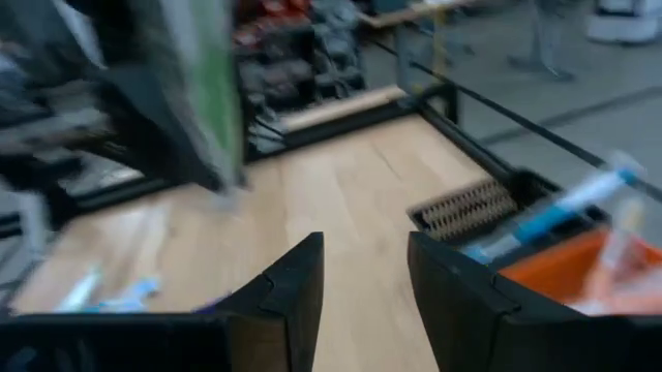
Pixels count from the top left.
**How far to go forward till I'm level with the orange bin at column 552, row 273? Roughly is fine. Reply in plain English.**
Along the gripper's pointing direction, the orange bin lies ahead of the fingertips by 144 mm.

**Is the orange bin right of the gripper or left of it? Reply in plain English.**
From the hand's current position, the orange bin is to the right.

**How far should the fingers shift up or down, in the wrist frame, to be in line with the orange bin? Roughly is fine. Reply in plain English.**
In the tool frame, the orange bin's up/down displacement from the approach line is 112 mm down.

